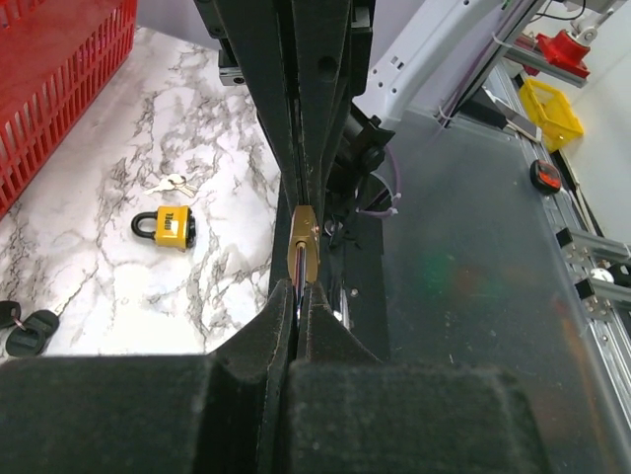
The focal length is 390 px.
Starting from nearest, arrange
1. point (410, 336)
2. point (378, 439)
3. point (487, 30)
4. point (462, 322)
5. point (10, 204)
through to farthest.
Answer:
point (378, 439)
point (10, 204)
point (410, 336)
point (462, 322)
point (487, 30)

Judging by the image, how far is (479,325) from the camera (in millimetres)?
551

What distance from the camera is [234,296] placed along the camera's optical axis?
0.45 meters

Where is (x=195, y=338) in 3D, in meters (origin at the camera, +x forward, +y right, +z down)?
(0.409, -0.130, 0.102)

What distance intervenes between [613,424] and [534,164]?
0.50m

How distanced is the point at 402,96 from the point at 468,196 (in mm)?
326

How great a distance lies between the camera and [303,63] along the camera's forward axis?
5.79 inches

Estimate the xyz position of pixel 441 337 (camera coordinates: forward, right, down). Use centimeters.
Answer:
(51.7, 16.5, 12.8)

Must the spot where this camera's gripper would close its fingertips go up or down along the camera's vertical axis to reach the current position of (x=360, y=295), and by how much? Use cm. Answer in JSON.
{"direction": "down", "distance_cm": 5.2}

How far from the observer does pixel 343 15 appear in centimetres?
13.5

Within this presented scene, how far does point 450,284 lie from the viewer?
0.57 m

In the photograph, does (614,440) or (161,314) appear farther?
(614,440)

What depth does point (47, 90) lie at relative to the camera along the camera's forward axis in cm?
39.1

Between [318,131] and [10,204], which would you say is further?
[10,204]

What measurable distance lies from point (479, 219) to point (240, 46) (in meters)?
0.62

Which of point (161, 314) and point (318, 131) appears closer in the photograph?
point (318, 131)

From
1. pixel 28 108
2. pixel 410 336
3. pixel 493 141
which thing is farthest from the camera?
pixel 493 141

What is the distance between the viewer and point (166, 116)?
560mm

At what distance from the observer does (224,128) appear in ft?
1.93

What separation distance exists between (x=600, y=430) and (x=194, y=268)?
0.59 metres

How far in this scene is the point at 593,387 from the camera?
565 millimetres

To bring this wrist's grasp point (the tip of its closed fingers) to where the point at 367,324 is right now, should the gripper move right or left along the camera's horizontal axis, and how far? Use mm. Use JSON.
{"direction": "right", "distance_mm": 68}

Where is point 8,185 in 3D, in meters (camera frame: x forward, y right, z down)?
(0.381, -0.310, -0.056)

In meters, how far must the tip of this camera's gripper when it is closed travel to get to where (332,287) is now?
0.36

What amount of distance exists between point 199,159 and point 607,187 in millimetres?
2476

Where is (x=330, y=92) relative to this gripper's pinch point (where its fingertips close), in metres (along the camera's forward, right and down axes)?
(0.006, 0.011, -0.079)

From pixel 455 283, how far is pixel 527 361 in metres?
0.15
